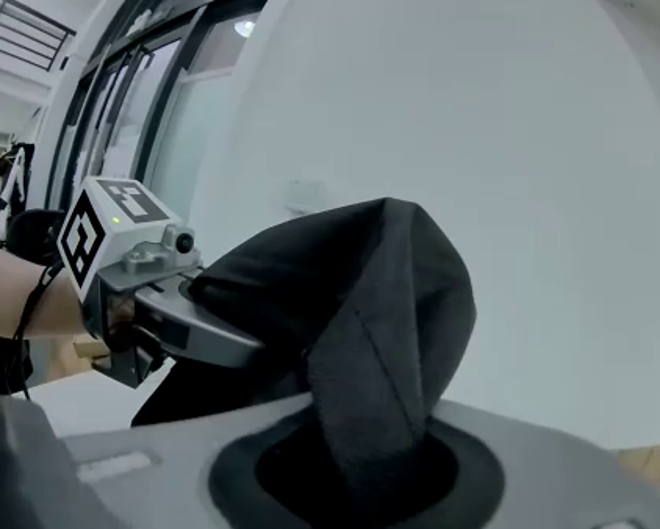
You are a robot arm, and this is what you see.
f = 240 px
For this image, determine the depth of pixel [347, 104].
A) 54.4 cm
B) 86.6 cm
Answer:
A) 54.4 cm
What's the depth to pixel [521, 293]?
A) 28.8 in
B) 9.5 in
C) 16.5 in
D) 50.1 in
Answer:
C) 16.5 in
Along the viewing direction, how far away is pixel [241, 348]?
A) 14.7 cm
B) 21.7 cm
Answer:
A) 14.7 cm
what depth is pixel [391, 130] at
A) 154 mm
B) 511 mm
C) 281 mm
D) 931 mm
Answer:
B) 511 mm
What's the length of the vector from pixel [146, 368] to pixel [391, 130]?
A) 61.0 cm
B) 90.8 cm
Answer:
A) 61.0 cm
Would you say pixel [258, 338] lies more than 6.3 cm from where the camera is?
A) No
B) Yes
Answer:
B) Yes
